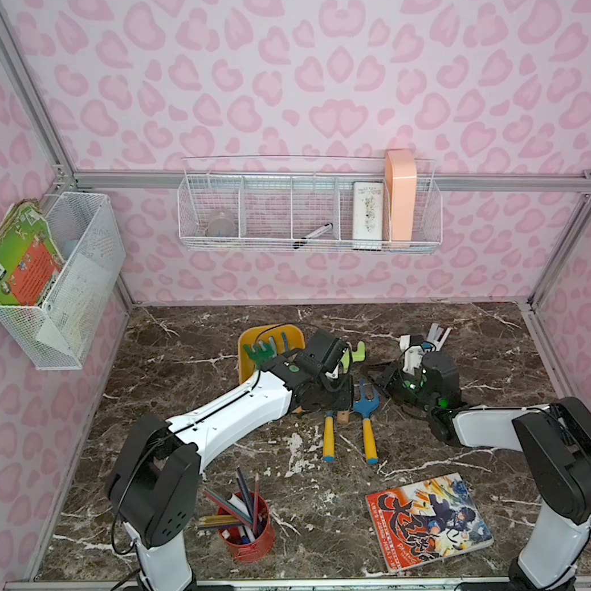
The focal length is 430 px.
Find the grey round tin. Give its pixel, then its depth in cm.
(219, 226), 98.7 cm
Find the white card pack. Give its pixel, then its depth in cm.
(367, 198), 93.8 cm
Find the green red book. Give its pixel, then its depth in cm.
(17, 264), 72.6 cm
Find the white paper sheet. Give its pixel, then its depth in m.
(82, 282), 0.886 m
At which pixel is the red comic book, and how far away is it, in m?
(425, 521), 0.828 m
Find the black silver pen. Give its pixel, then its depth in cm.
(298, 244), 92.3 cm
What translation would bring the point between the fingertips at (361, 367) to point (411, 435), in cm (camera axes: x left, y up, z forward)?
-11.6, -15.7, 2.9
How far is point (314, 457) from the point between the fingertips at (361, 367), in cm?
22.2
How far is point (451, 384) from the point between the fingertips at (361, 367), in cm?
23.0
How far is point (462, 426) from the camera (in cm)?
70.3
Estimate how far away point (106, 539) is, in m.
0.833
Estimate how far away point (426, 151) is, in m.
0.952
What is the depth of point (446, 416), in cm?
73.9
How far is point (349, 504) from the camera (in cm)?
86.8
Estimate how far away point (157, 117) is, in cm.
88.7
